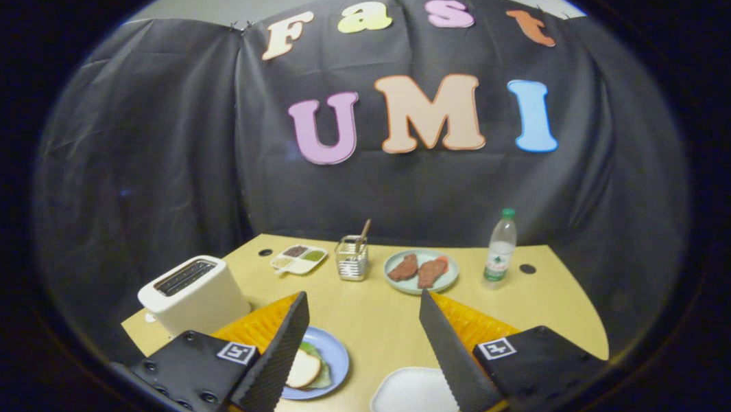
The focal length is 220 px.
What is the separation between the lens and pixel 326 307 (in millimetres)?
474

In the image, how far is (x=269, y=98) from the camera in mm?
839

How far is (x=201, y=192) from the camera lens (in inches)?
30.42

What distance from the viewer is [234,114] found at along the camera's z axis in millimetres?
917

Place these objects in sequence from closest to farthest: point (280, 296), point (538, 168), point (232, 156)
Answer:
point (280, 296) → point (538, 168) → point (232, 156)

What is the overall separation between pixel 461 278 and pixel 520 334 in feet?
1.750

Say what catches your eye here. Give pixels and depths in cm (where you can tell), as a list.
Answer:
- yellow table [375,317]: 43.1 cm
- divided sauce dish [299,257]: 69.1 cm
- utensil [363,233]
- white toaster [193,294]: 28.0 cm
- white tray [412,397]
- blue plate [334,360]: 30.2 cm

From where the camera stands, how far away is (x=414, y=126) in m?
0.712

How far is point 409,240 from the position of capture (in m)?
0.849

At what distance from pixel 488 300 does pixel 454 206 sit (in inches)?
16.26

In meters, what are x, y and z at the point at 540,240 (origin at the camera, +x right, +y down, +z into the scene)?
(0.675, 0.150, 0.666)

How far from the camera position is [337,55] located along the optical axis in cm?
70.0

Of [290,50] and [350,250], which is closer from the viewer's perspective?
[350,250]

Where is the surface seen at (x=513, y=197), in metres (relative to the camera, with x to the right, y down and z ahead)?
(0.518, -0.037, 0.670)

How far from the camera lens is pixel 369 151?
78.7 cm

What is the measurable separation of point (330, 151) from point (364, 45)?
0.521 metres

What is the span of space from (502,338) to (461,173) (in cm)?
72.4

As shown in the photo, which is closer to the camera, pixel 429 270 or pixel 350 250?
pixel 429 270
